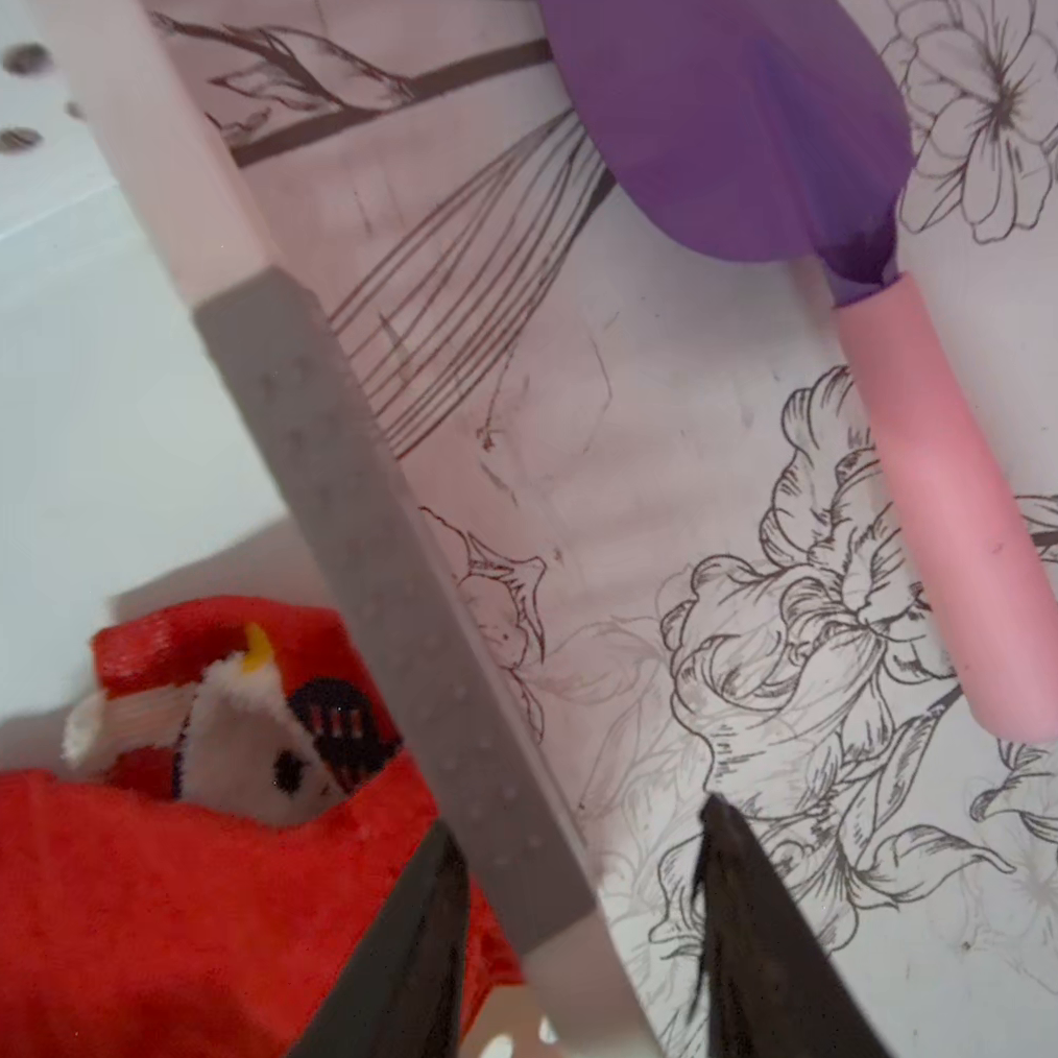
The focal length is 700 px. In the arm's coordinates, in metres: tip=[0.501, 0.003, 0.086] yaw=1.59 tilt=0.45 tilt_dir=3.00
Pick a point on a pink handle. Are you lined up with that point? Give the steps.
Pink handle: at (968, 517)
Spot straight below the gripper: (589, 851)
Gap right in the image ≈ 0.081 m
Gap up in the image ≈ 0.037 m
Image right, in the arm's axes = (cos(yaw), sin(yaw)) = (cos(1.59), sin(1.59)) = (-0.019, 1.000)
Image up, in the arm's axes = (-sin(yaw), cos(yaw)) = (-1.000, -0.019)
Move = gap right · image right + gap up · image up = 0.081 · (-0.019, 1.000) + 0.037 · (-1.000, -0.019) = (-0.039, 0.080) m
New position = tip + move = (0.501, 0.003) + (-0.039, 0.080) = (0.462, 0.083) m
Length of the move = √((-0.039)² + 0.080²) = 0.089 m
Lined up (within 0.02 m)? 0.089 ≥ 0.02, so no
